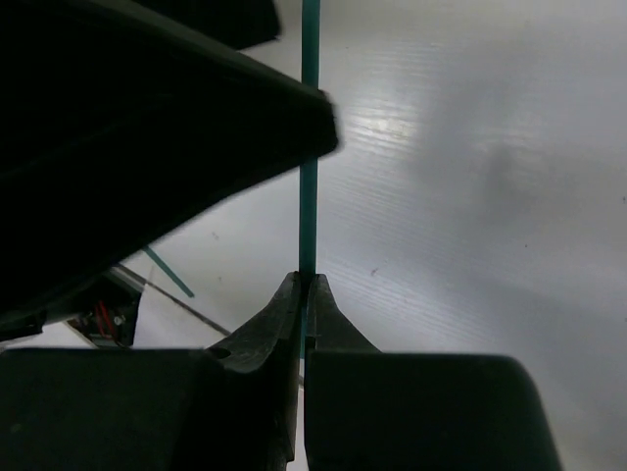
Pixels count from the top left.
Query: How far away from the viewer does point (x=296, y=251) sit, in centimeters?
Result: 31.3cm.
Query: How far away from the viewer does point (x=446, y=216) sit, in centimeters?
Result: 24.6cm.
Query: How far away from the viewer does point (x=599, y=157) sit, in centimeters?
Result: 20.1cm.
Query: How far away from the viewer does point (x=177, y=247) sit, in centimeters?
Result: 39.6cm.
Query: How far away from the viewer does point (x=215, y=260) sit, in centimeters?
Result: 36.6cm.
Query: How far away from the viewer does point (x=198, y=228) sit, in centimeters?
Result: 37.6cm.
